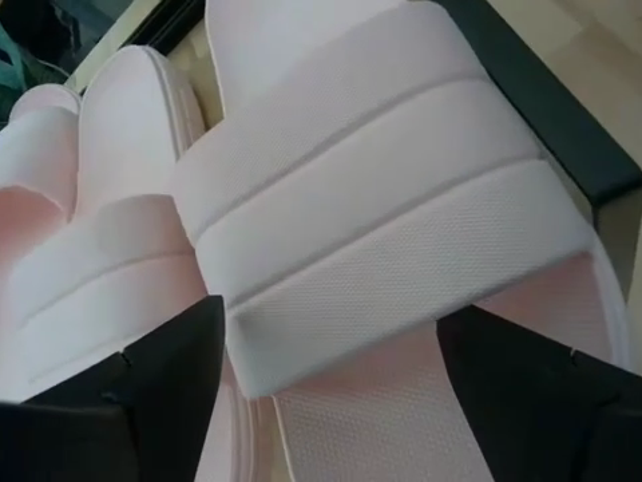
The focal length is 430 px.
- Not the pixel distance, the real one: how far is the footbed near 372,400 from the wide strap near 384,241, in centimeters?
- 5.0 centimeters
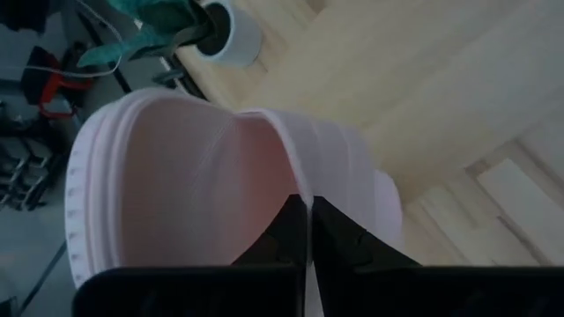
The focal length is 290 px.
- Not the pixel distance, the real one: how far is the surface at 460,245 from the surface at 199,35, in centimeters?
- 43.4 centimeters
